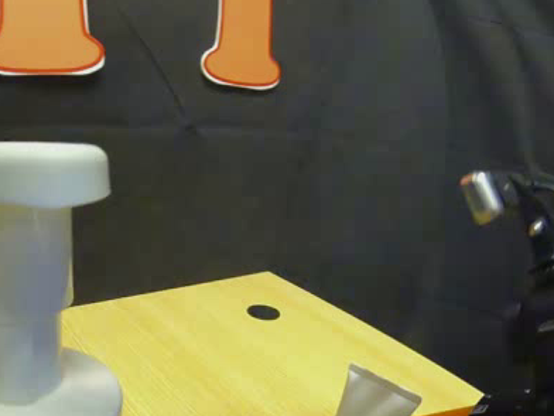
### If I'm looking through this camera, how far away is the white plastic pump bottle near 17,412 in cm? Just the number.
7.1

### Checking: how far is the white plastic pump bottle near 17,412 from the surface at 317,178 in cm? Just the number.
88.1

### Estimate the extra distance from the camera to the surface at 168,275 compared with the surface at 329,361. Report lengths in cm. Just the number.
10.6

